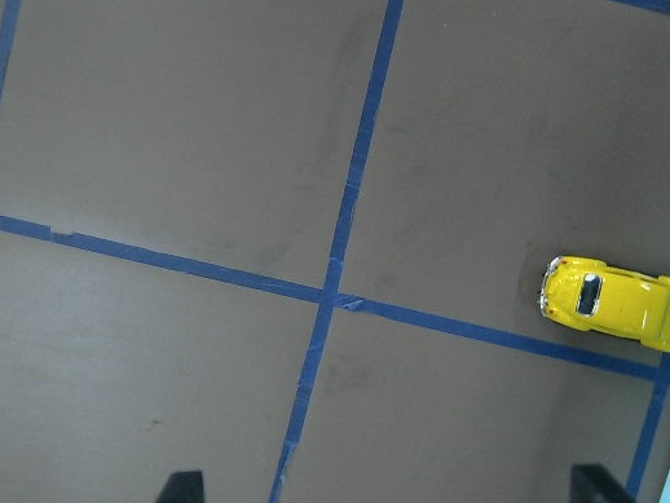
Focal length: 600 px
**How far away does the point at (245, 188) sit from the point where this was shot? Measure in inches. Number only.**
15.9

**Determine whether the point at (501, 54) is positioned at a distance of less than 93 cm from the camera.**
Yes

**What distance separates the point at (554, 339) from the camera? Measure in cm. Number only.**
41.1

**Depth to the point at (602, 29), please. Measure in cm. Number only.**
39.7

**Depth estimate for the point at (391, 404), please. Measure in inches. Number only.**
16.2

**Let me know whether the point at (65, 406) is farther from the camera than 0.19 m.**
Yes

